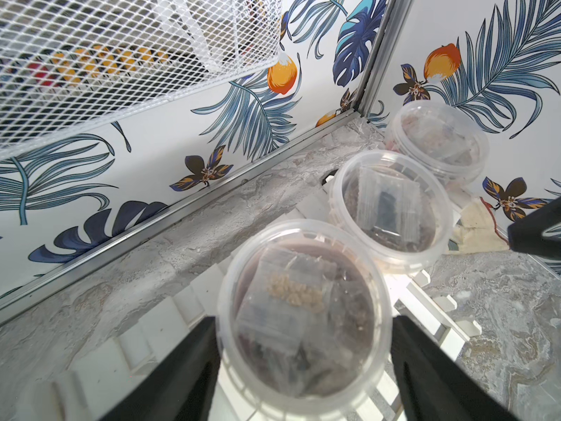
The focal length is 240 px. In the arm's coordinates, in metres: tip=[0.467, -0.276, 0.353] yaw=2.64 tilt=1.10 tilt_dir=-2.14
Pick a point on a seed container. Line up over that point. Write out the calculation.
Seed container: pixel (296, 276)
Spot straight below the gripper: (306, 330)
Gap right in the picture ≈ -0.005 m
Gap up in the picture ≈ 0.020 m
Picture right, in the arm's axes = (cos(yaw), sin(yaw)) = (cos(2.64), sin(2.64)) = (-0.877, 0.481)
Picture up, in the arm's axes = (-sin(yaw), cos(yaw)) = (-0.481, -0.877)
Move = gap right * picture right + gap up * picture up = -0.005 * (-0.877, 0.481) + 0.020 * (-0.481, -0.877) = (-0.005, -0.020) m
Target = tip + move = (0.467, -0.276) + (-0.005, -0.020) = (0.462, -0.296) m
Length of the move = sqrt((-0.005)^2 + (-0.020)^2) = 0.021 m
Lined up before the move (within 0.02 m)? 0.021 >= 0.02, so no
